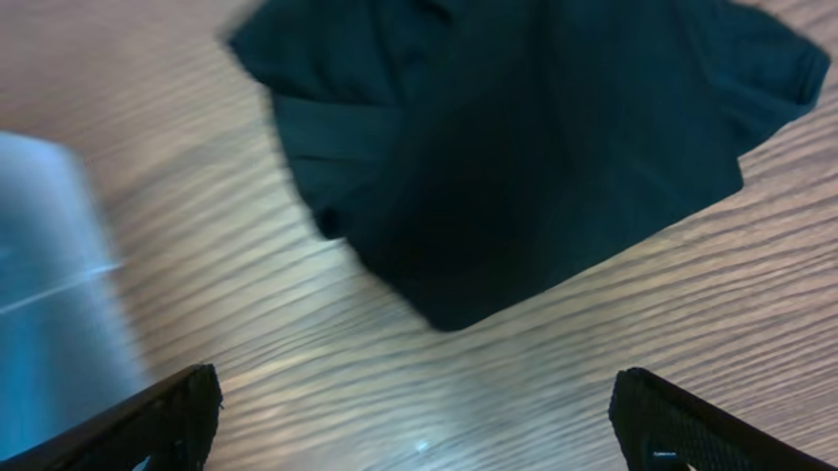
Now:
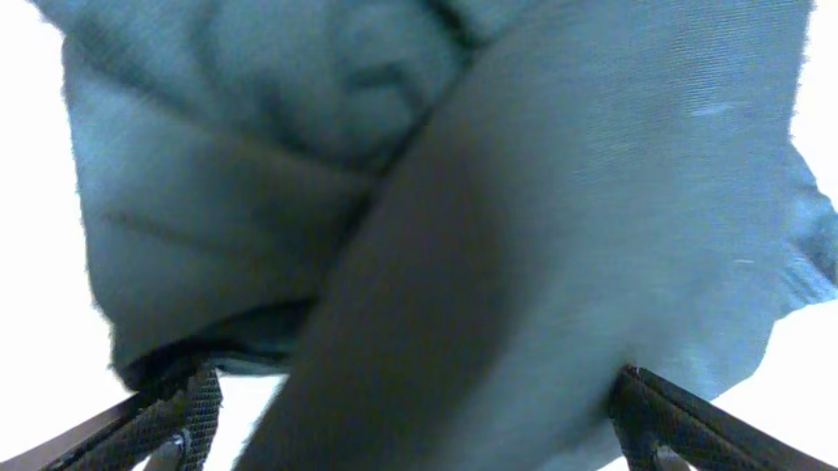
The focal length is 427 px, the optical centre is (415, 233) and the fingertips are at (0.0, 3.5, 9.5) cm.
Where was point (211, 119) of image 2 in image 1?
[323, 98]
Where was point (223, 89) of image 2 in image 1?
[331, 87]
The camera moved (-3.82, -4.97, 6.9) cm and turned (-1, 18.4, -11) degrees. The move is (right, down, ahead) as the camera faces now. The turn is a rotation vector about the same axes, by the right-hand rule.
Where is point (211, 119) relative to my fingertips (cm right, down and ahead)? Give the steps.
In image 1: (323, 98)
Lens distortion: small
Without the rotation = (323, 98) rotated by (1, -18.4, 11) degrees = (197, 41)
Shift in y = 41 - 119 = -78 px
Pixels from centre = 41 - 233 = -192 px
Depth = (focal length * move down - pixels from centre * move ahead) / shift = (427 * (-4.97) - (-192) * 6.9) / (-78) = (-2122.19 - (-1324.8)) / (-78) = -797.39 / (-78) = 10.2 cm
Right of the camera = (x - centre x) * depth / focal length = (211 - 415) * 10.2 / 427 = -4.9 cm
Down from the camera = (y - centre y) * depth / focal length = (119 - 233) * 10.2 / 427 = -2.7 cm
Offset = (right, down, depth) - fingertips = (-4.9, -2.7, 10.2) - (0.0, 3.5, 9.5) = (-4.9, -6.2, 0.7) cm
If I closed now, would that point be between the fingertips? no
